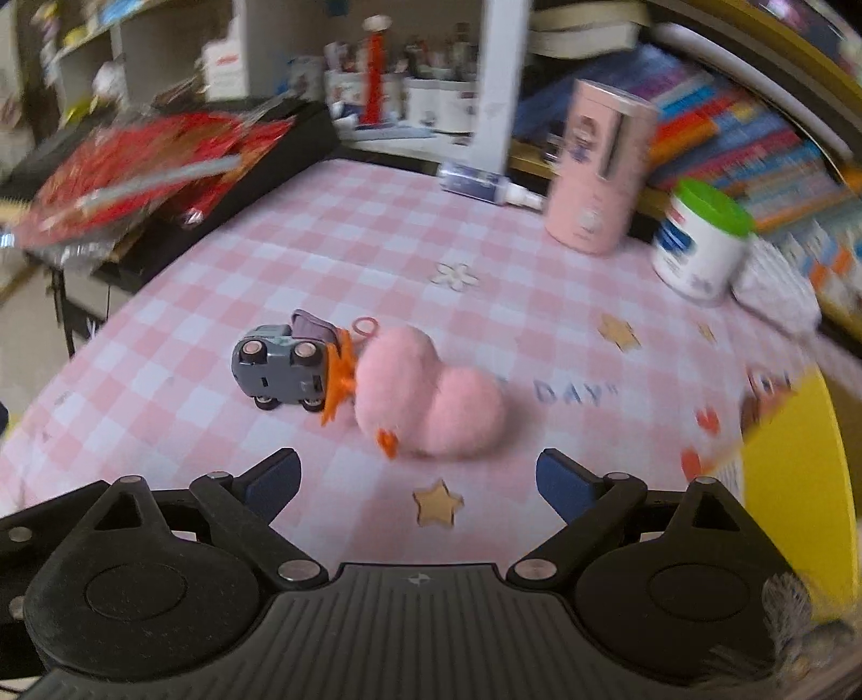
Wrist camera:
- Measuring x from the photo's centre, increasing to the right, is the pink cylinder at (x=612, y=125)'s horizontal error negative or positive?
- positive
- To list the pink cylinder at (x=612, y=125) after the pink plush chick when naming things across the image from one edge to the other, which edge, left or right, do you begin at?
- left
- If paint floods the photo upward from the bottom, does the pink cylinder at (x=612, y=125) stay clear of it longer than the pink plush chick?
- yes
